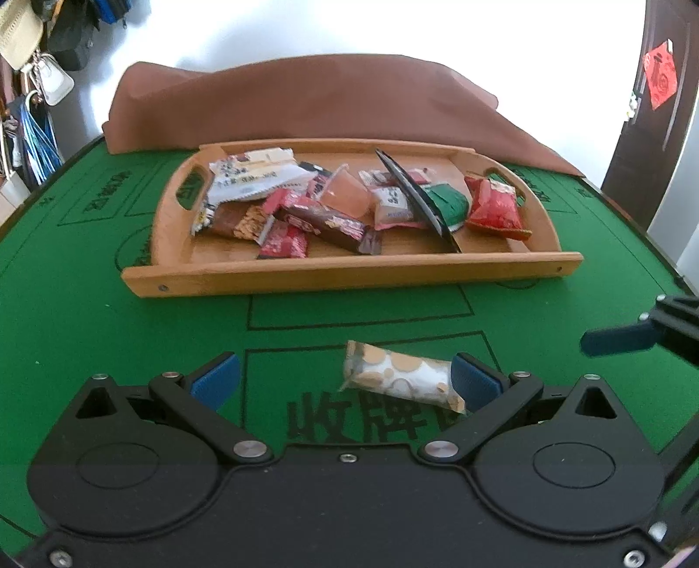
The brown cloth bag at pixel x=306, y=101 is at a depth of 43.2 cm.
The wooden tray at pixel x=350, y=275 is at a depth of 21.7 cm.
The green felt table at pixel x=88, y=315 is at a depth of 19.0 cm.
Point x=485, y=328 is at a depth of 21.3 cm.
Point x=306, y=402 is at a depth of 16.6 cm.
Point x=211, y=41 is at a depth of 67.5 cm.
